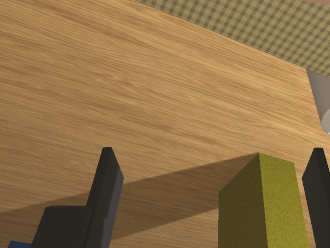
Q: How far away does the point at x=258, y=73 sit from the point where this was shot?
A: 1.19m.
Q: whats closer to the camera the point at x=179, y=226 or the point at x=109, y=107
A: Pretty sure it's the point at x=109, y=107.
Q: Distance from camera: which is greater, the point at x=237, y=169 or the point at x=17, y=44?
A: Farther: the point at x=237, y=169
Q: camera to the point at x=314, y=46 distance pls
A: The depth is 0.35m.
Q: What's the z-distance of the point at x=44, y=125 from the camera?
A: It's 1.63m away.
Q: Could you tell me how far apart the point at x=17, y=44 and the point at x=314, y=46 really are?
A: Approximately 1.16m.
